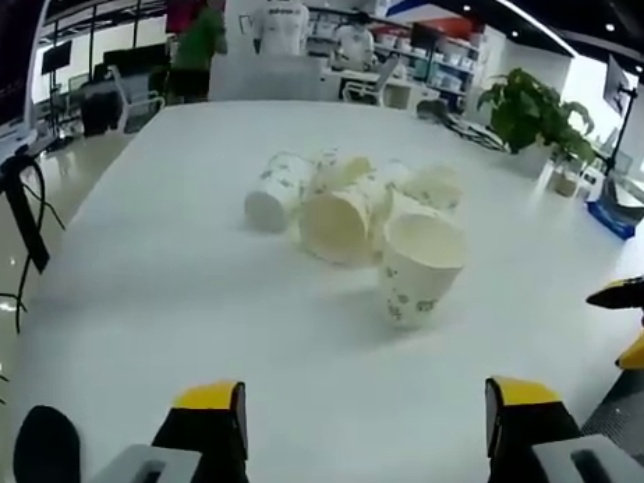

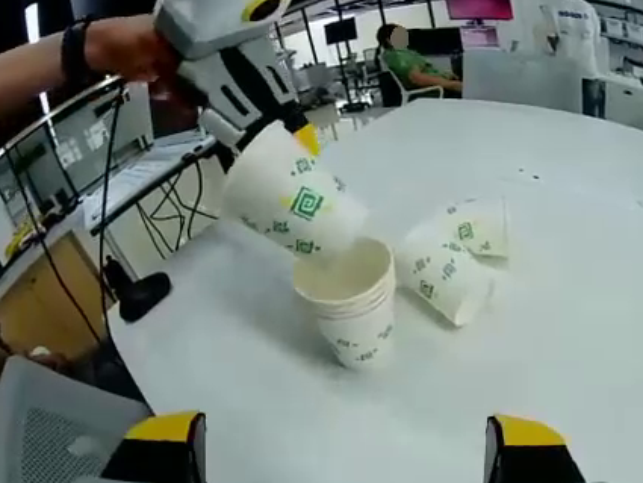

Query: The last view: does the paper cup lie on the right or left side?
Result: right
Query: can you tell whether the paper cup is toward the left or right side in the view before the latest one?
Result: right
